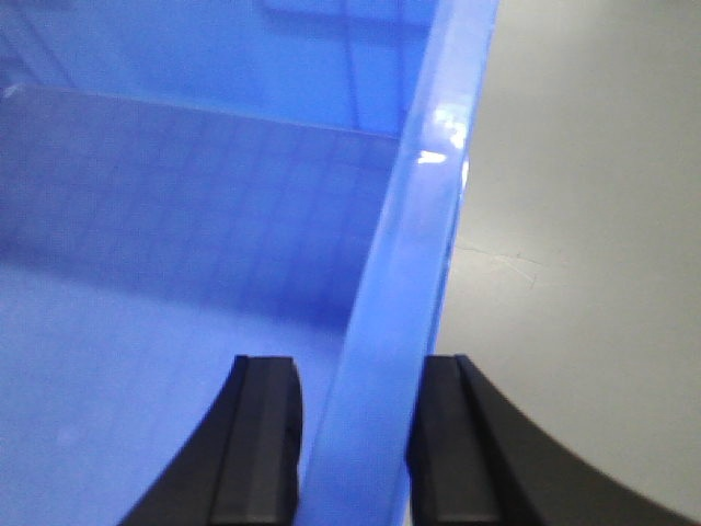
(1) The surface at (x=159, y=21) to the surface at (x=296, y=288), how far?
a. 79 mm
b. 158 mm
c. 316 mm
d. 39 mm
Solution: b
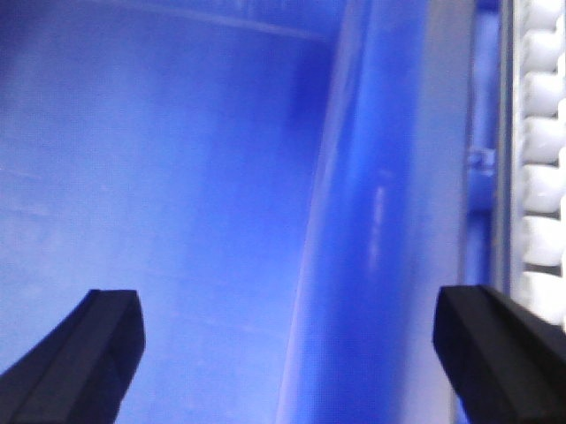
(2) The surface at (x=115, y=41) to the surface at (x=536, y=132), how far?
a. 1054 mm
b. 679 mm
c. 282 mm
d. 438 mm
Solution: c
